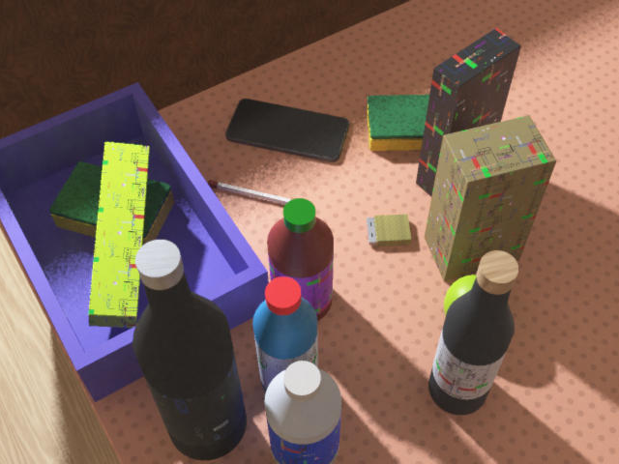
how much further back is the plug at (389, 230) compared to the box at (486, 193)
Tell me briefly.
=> Close to 14.7 cm.
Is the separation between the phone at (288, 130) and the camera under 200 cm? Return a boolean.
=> True
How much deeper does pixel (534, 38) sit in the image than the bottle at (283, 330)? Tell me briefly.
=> Something like 39.9 cm.
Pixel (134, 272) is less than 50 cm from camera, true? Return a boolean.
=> False
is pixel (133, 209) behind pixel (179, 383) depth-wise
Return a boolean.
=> True
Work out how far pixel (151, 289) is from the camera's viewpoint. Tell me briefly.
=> The depth is 57.4 cm.
